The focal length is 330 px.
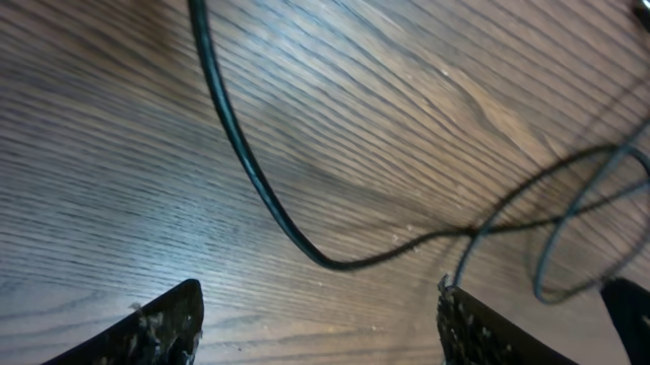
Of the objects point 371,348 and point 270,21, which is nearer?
point 270,21

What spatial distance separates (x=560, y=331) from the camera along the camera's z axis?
1.040 feet

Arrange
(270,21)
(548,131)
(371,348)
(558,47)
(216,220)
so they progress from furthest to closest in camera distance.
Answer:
(371,348), (548,131), (558,47), (216,220), (270,21)

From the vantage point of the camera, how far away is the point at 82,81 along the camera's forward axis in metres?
0.115

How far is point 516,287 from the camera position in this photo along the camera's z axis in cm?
25.9

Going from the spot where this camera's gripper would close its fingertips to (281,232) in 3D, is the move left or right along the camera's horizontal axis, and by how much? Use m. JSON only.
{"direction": "left", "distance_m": 0.022}

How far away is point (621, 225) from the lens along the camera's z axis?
27.1 centimetres

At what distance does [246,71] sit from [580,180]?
23.5cm

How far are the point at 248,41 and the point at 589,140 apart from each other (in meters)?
0.222

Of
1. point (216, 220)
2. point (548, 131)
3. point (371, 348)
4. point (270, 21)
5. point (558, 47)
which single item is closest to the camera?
point (270, 21)

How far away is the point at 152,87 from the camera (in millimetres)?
123

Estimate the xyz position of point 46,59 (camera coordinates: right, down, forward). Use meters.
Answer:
(-0.094, -0.041, 0.109)

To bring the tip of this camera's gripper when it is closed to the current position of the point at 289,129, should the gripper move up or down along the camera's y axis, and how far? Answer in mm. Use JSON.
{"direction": "up", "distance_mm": 58}

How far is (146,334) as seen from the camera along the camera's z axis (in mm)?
67

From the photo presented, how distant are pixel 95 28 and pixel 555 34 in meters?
0.208

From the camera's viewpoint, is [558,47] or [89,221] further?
[558,47]

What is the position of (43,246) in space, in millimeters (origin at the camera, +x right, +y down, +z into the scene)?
(-116, 26, 134)

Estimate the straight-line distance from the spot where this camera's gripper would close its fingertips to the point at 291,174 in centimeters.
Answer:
7.3

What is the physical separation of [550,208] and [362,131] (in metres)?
0.164

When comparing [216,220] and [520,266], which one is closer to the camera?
[216,220]

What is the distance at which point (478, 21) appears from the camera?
0.153 m

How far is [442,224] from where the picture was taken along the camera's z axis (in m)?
0.203

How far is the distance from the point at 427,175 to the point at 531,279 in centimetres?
15.7

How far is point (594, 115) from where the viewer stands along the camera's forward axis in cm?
20.5

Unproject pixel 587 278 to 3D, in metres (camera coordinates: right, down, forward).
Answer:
(0.232, 0.085, 0.290)

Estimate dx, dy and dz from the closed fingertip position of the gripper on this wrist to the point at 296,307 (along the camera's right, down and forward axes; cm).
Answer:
(-1.7, 4.0, 9.8)

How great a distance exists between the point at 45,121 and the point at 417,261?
0.198m
